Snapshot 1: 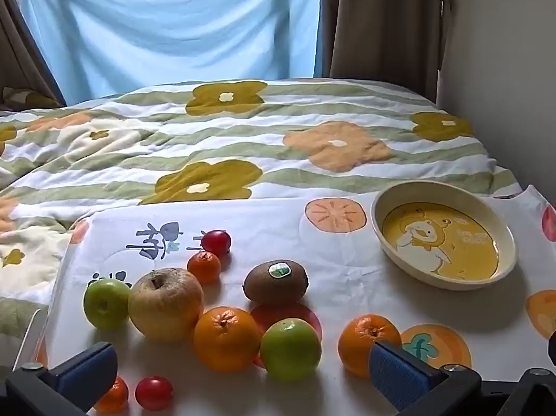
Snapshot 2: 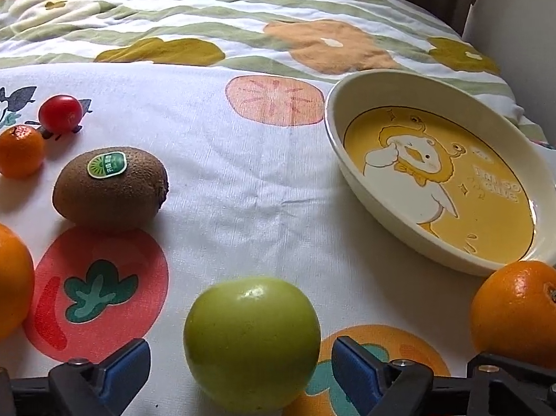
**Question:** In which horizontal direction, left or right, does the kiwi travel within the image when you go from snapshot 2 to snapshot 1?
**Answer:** Right

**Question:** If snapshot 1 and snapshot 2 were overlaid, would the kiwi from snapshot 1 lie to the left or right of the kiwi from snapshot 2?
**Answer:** Right

